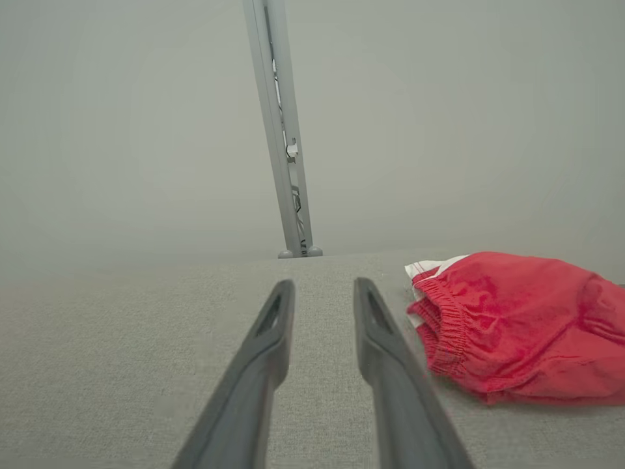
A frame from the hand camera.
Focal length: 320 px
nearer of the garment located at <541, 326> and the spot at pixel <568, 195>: the garment located at <541, 326>
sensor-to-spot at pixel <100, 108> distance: 715 mm
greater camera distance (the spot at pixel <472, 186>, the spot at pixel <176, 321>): the spot at pixel <472, 186>
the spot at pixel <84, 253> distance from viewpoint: 841 mm
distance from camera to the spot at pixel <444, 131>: 696 mm
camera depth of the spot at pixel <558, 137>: 679 mm
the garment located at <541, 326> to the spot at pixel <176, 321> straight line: 376 mm
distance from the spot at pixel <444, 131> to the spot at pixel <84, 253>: 926 mm
